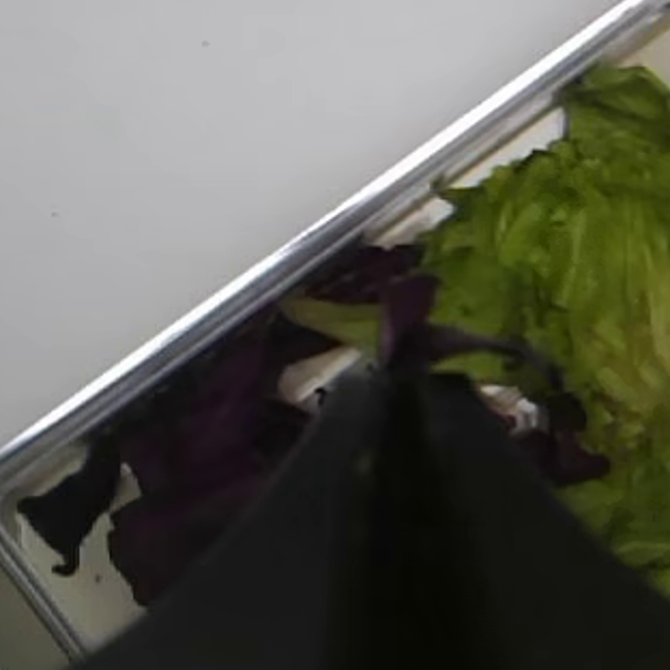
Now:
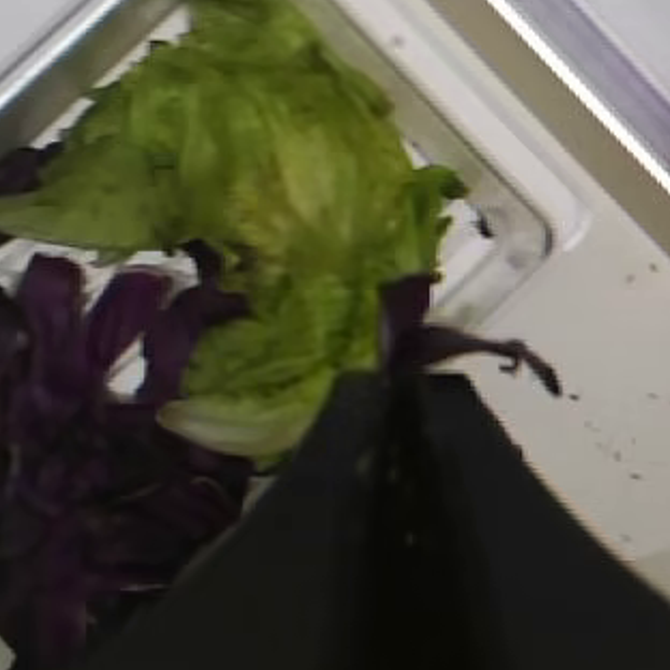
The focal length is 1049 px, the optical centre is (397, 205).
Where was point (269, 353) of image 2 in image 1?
[618, 525]
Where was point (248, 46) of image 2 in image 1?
[642, 170]
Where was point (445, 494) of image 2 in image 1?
on the gripper
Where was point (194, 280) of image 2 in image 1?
[536, 422]
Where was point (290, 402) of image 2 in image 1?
hidden
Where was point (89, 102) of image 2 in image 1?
[448, 205]
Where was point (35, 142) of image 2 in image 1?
[381, 241]
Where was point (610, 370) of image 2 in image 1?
out of view
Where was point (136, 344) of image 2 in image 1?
hidden
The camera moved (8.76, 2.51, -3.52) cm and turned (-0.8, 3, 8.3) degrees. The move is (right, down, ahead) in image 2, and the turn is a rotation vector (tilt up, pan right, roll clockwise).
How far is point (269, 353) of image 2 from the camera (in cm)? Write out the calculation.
In image 1: (618, 525)
Lens distortion: small
With the camera's turn undone = (618, 525) rotated by (0.8, -3, -8.3) degrees = (603, 475)
Parallax in x = 603 - 269 = 334 px
Pixels from centre = 603 - 397 = 206 px
Depth = (focal length × move right - pixels from centre × move ahead) / parallax = (1049 × 8.76 - 206 × (-3.52)) / 334 = (9189.24 - (-725.12)) / 334 = 9914.36 / 334 = 29.7 cm
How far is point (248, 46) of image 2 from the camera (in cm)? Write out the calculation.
In image 1: (642, 170)
Lens distortion: small
With the camera's turn undone = (642, 170) rotated by (0.8, -3, -8.3) degrees = (577, 125)
Parallax in x = 577 - 248 = 329 px
Pixels from centre = 577 - 397 = 180 px
Depth = (focal length × move right - pixels from centre × move ahead) / parallax = (1049 × 8.76 - 180 × (-3.52)) / 329 = (9189.24 - (-633.6)) / 329 = 9822.84 / 329 = 29.9 cm
